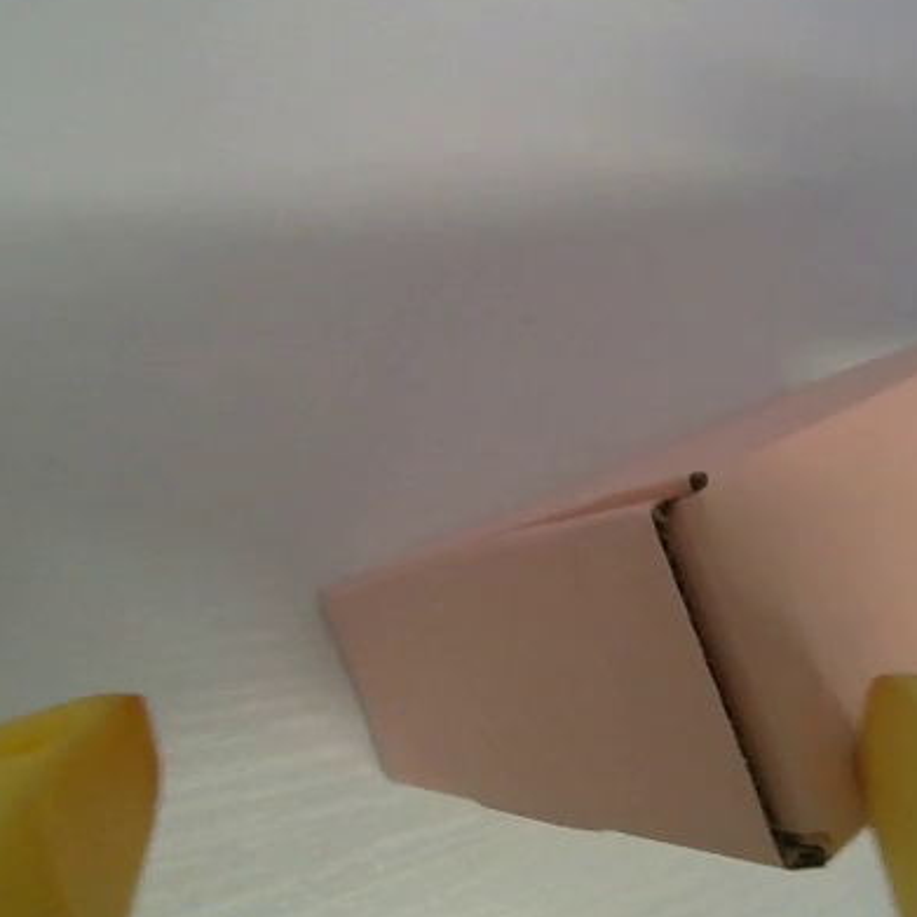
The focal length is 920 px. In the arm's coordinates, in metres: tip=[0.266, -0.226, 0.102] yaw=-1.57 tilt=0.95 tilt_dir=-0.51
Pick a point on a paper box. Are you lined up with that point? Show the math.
Paper box: at (646, 655)
Going straight down, the gripper lands at: (216, 722)
Gap right in the picture ≈ 0.020 m
Gap up in the picture ≈ 0.009 m
Picture right, in the arm's axes = (cos(yaw), sin(yaw)) = (cos(-1.57), sin(-1.57)) = (0.001, -1.000)
Picture up, in the arm's axes = (-sin(yaw), cos(yaw)) = (1.000, 0.001)
Move = gap right × picture right + gap up × picture up = 0.020 × (0.001, -1.000) + 0.009 × (1.000, 0.001) = (0.009, -0.020) m
Goal = tip + move = (0.266, -0.226) + (0.009, -0.020) = (0.275, -0.246) m
Distance to move = √(0.009² + (-0.020)²) = 0.022 m
Lined up (within 0.02 m)? 0.022 ≥ 0.02, so no
